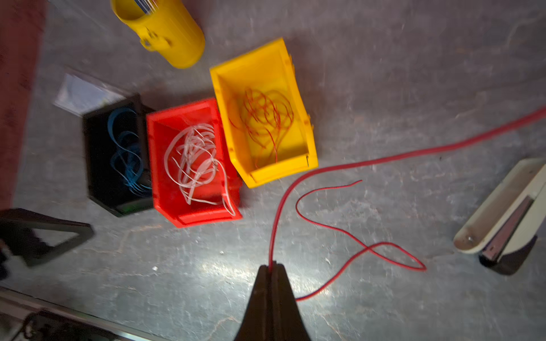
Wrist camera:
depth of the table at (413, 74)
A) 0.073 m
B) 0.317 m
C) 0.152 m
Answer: B) 0.317 m
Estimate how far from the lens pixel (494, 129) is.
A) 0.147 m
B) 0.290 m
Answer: B) 0.290 m
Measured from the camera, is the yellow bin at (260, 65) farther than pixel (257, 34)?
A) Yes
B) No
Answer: B) No
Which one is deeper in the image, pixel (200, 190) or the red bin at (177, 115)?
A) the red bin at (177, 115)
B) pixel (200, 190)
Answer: B) pixel (200, 190)
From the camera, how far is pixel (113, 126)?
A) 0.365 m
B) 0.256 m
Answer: A) 0.365 m
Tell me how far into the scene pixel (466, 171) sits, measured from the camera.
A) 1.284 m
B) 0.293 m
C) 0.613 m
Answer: B) 0.293 m
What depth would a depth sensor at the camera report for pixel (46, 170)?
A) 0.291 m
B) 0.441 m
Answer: B) 0.441 m
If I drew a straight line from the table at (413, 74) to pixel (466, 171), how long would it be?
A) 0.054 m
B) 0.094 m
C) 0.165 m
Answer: C) 0.165 m
